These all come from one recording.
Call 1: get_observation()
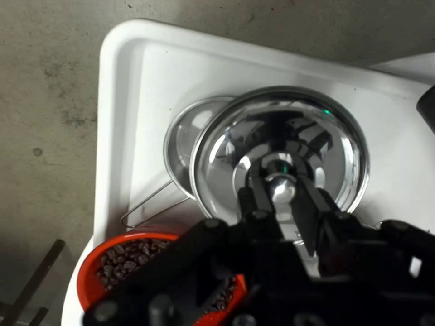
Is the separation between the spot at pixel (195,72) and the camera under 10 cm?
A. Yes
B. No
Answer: B
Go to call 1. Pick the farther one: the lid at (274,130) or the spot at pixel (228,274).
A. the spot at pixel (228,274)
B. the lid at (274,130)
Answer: B
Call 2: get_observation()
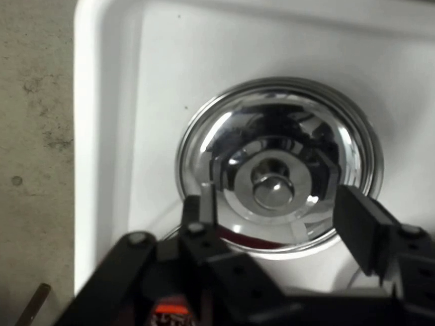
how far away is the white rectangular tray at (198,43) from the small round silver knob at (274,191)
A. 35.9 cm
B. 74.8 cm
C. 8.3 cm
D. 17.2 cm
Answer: C
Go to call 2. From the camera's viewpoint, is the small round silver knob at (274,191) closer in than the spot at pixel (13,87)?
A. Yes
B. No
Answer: A
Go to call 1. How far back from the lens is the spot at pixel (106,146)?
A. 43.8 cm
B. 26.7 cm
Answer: B
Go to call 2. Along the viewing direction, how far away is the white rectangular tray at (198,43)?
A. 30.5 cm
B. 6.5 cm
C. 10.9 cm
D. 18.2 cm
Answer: D
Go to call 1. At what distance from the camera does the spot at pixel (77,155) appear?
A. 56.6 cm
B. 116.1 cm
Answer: B
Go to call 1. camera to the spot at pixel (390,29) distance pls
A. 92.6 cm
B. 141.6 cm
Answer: A
